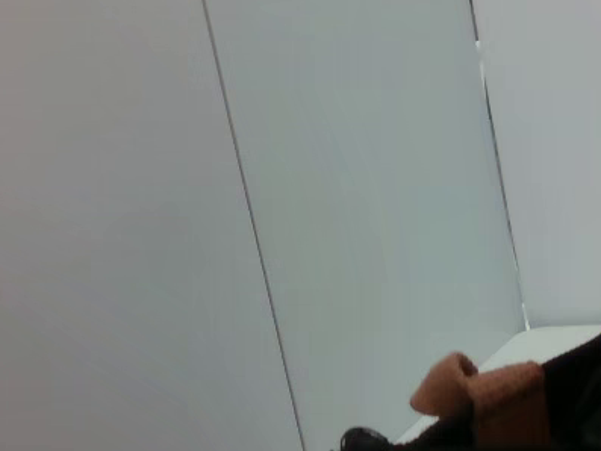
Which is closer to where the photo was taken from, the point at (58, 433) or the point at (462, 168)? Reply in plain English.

Of the point at (462, 168) and the point at (58, 433), the one nearer the lens is the point at (58, 433).

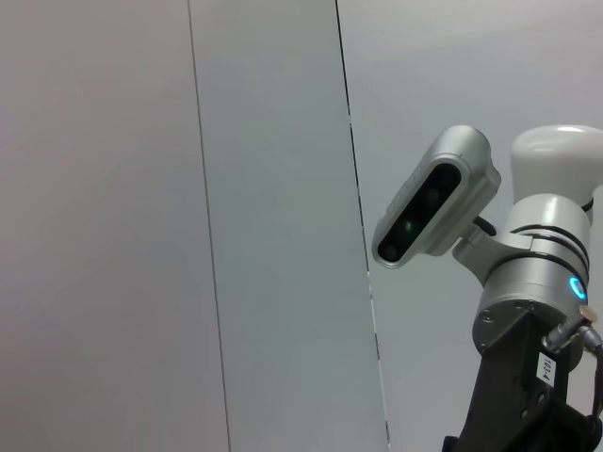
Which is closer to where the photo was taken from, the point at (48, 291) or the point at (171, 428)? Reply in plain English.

Of the point at (171, 428) and the point at (48, 291), the one nearer the lens is the point at (48, 291).

